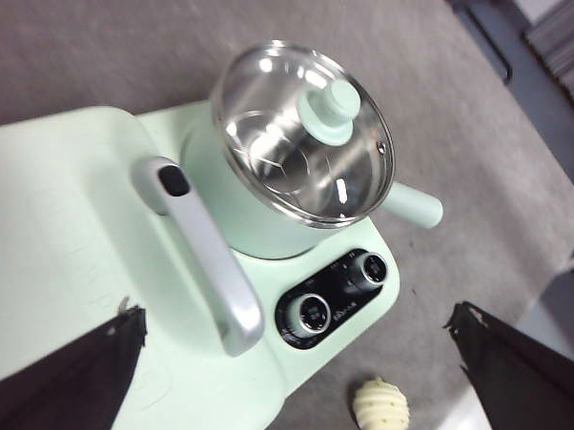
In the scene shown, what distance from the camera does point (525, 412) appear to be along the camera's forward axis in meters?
0.088

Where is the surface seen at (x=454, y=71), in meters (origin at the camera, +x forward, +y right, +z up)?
(0.773, 0.301, 0.258)

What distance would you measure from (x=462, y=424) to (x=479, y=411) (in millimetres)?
32

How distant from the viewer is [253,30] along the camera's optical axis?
56.6 cm

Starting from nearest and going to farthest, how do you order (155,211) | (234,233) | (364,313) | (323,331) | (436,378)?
(155,211), (234,233), (323,331), (364,313), (436,378)

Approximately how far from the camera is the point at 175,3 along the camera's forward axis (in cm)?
52.0

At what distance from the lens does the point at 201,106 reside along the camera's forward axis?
0.405 m

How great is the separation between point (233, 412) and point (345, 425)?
0.573ft

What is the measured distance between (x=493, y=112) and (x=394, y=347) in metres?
0.523

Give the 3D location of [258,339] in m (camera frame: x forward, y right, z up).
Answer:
(0.283, -0.018, -0.081)

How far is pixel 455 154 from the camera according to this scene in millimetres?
671

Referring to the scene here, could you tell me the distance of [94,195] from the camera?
295 millimetres

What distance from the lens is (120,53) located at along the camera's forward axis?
453mm

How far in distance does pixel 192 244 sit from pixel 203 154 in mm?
79

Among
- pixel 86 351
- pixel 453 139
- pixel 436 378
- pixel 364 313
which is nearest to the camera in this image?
pixel 86 351

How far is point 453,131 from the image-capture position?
69.4 centimetres

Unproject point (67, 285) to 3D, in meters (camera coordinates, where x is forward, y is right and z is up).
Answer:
(0.266, -0.132, -0.042)

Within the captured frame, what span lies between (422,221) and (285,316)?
15.9 centimetres

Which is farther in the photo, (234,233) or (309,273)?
(309,273)

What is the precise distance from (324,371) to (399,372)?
9.5cm

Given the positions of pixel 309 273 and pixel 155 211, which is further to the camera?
pixel 309 273

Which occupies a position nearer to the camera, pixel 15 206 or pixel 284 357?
pixel 15 206

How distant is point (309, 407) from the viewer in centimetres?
40.0
